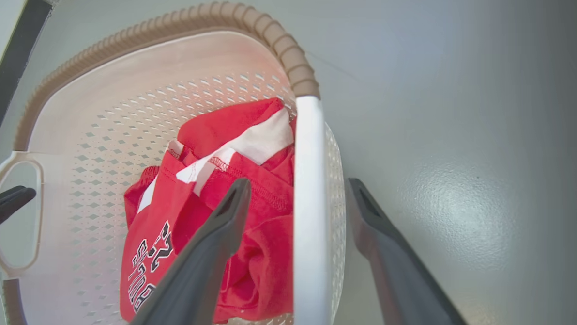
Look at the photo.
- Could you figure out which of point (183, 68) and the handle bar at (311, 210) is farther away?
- Point (183, 68) is more distant.
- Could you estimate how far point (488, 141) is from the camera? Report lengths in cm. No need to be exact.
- It's 18 centimeters away.
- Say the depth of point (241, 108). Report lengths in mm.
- Around 190 millimeters.
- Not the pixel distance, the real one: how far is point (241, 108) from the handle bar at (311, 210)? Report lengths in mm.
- Looks like 136 millimeters.
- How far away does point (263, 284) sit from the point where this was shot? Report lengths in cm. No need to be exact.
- I'd estimate 13 centimeters.
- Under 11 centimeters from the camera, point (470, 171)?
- No.
